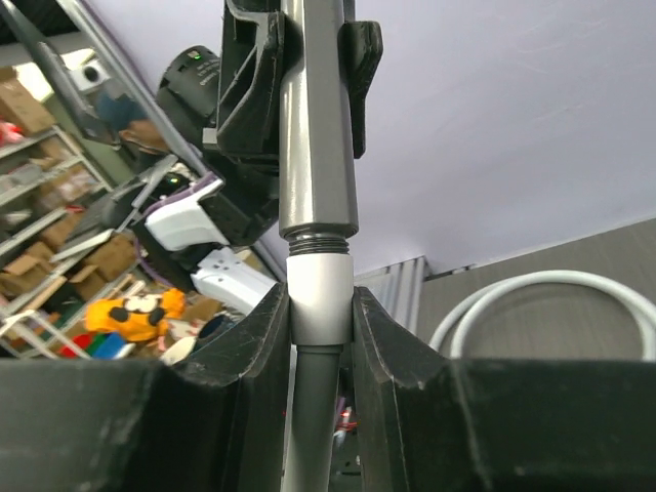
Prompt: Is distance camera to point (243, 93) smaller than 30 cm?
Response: yes

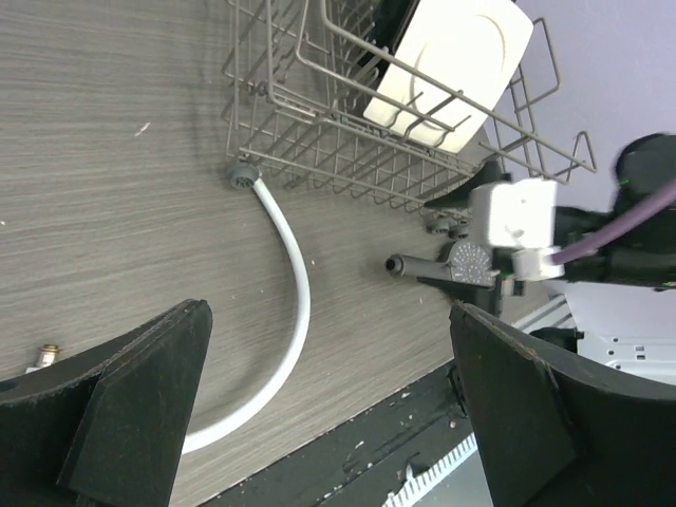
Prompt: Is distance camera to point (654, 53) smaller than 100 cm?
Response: yes

